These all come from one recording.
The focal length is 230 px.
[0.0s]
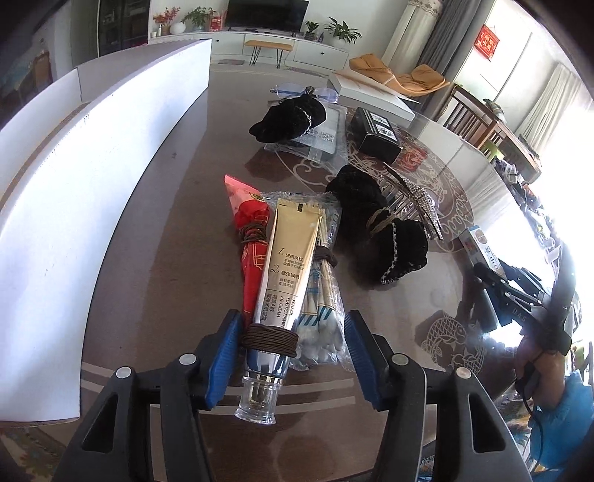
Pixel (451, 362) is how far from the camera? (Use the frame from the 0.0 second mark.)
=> roughly 162 millimeters
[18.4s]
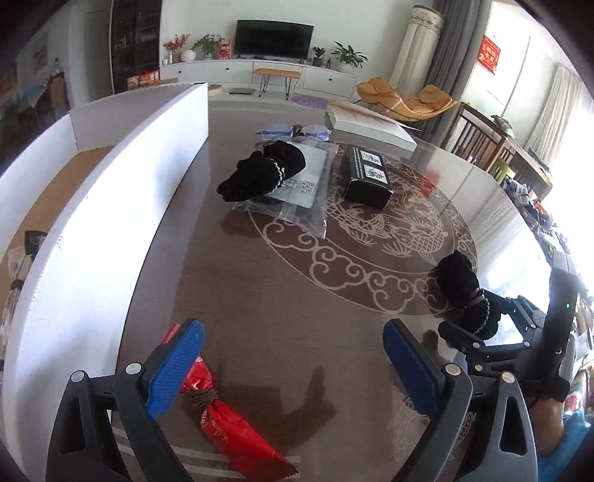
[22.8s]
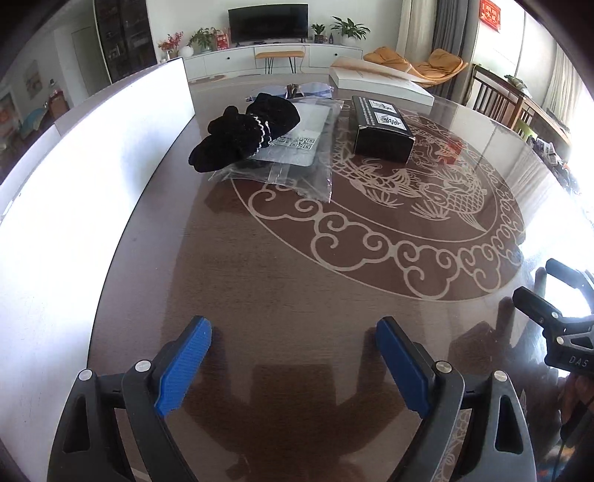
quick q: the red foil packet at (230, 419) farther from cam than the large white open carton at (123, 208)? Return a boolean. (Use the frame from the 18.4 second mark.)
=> false
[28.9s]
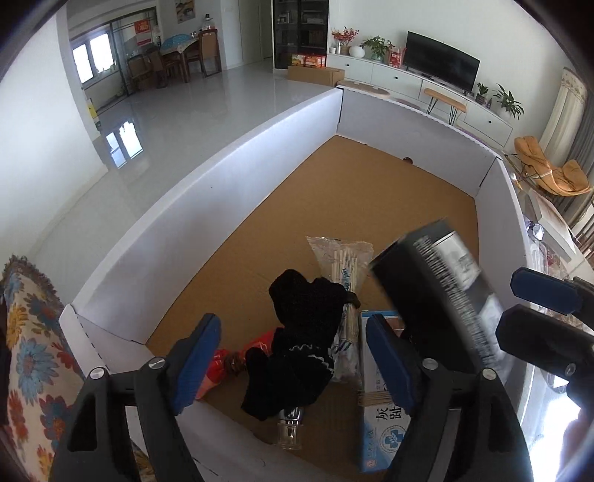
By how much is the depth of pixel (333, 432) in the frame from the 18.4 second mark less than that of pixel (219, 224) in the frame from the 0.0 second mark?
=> 50 millimeters
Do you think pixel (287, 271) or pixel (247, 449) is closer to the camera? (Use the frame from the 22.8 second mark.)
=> pixel (247, 449)
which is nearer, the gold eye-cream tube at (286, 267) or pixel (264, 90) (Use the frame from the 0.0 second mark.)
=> the gold eye-cream tube at (286, 267)
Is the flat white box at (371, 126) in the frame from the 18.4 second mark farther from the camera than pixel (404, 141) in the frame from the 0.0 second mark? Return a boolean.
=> true
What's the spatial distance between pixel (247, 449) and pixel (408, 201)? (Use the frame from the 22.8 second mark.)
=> roughly 210 millimeters
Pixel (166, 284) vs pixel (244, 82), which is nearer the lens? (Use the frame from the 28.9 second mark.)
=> pixel (166, 284)
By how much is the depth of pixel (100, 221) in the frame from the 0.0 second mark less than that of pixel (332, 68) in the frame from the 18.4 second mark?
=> 1920 millimeters
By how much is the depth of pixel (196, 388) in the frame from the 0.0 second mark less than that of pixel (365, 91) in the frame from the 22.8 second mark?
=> 268 millimeters
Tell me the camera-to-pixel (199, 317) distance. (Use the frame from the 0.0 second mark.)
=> roughly 141 millimeters
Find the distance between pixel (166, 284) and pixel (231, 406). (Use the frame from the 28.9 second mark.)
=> roughly 123 millimeters
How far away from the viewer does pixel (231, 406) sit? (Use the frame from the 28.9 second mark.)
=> roughly 158 millimeters
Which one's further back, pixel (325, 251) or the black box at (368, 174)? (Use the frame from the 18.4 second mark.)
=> the black box at (368, 174)
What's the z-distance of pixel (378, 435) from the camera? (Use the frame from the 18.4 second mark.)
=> roughly 129 millimeters
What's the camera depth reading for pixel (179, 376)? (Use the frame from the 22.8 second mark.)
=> roughly 74 millimeters
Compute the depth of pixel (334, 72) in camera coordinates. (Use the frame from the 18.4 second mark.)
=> roughly 1977 millimeters
